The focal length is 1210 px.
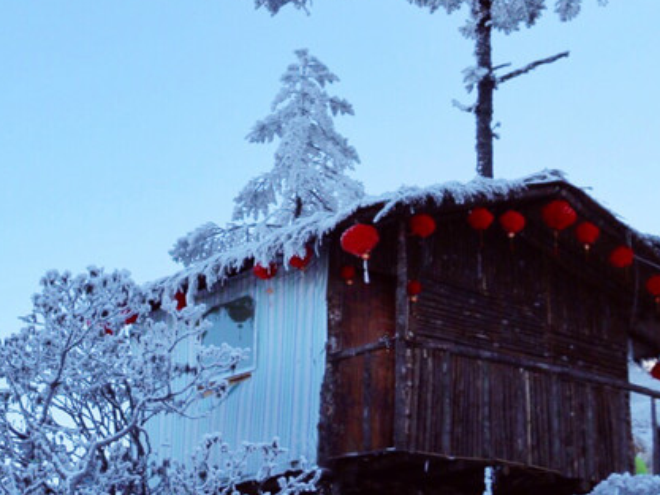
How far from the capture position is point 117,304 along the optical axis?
8.11 m

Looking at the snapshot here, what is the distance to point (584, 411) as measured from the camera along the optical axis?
51.3 feet

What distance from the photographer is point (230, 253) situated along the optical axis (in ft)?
47.4

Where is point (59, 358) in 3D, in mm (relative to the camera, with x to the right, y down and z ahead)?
(-1773, 726, 7863)

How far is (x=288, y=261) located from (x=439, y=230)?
6.56 feet

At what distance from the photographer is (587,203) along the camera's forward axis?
15.0 m

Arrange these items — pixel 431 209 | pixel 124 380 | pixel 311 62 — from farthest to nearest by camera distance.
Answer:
pixel 311 62, pixel 431 209, pixel 124 380

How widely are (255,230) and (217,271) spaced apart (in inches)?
313

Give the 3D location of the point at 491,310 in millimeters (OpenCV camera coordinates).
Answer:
(1978, 772, 15307)

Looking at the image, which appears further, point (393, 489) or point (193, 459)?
point (393, 489)

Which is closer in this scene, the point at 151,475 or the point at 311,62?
the point at 151,475

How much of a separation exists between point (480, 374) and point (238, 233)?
9.79 meters

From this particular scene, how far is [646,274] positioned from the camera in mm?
16679

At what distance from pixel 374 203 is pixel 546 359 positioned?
3778mm

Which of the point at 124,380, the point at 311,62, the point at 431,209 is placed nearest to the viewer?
the point at 124,380

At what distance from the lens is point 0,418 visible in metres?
7.89

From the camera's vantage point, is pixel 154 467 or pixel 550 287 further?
pixel 550 287

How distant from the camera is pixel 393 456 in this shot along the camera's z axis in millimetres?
13384

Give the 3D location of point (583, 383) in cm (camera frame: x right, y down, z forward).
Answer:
(316, 170, 1572)

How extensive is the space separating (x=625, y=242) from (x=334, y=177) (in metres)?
9.70

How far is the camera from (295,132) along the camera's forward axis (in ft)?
81.4

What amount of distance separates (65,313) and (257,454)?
6.66 metres

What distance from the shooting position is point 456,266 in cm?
1500
